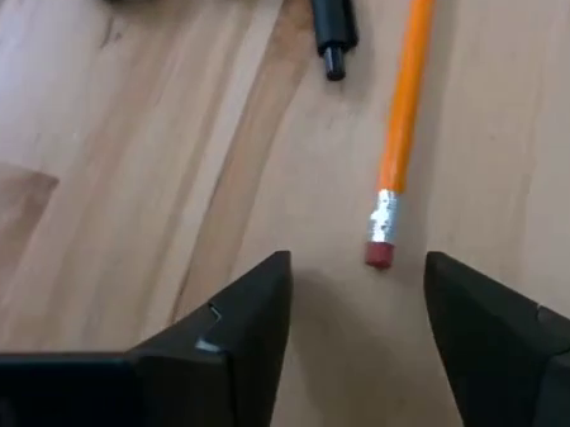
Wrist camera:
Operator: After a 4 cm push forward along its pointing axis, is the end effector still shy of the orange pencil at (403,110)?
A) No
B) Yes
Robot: A
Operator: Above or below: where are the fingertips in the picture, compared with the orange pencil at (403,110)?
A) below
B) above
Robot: A
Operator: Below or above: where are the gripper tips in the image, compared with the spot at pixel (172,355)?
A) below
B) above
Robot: B
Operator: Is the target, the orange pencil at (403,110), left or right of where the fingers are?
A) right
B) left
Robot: A
